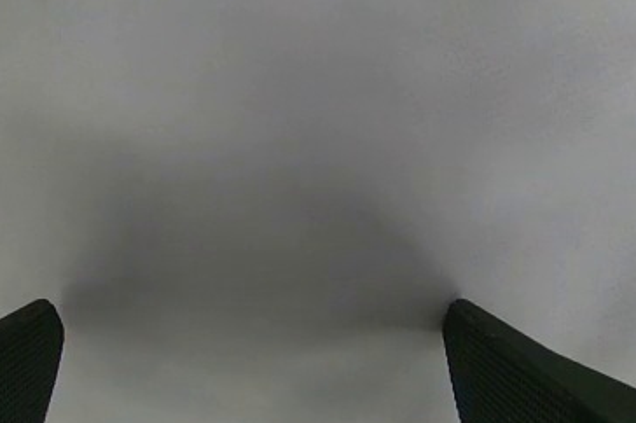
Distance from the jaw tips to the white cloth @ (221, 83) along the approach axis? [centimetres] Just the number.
2.9
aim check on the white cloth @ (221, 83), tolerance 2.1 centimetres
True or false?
false
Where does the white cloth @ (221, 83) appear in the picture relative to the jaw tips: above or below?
above
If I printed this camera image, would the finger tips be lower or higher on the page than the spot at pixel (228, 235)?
lower
